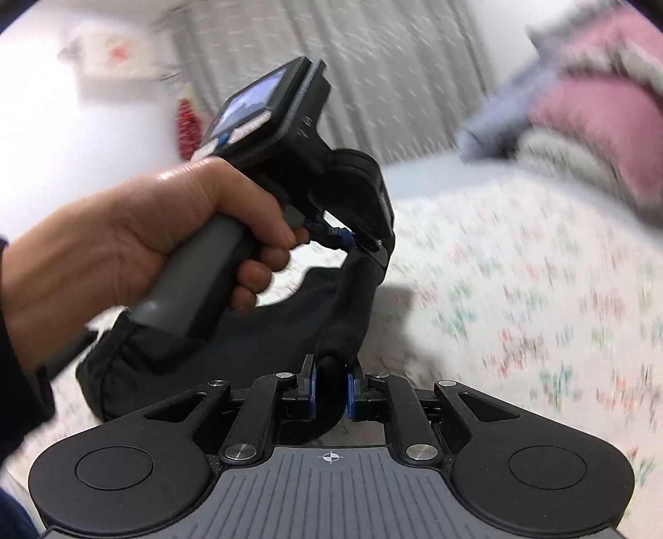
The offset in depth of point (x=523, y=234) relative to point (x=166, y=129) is -63 inches.
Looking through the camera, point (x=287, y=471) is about 2 inches away.
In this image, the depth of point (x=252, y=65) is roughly 75 inches.
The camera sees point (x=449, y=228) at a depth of 18 inches.
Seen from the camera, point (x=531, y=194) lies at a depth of 19 inches.
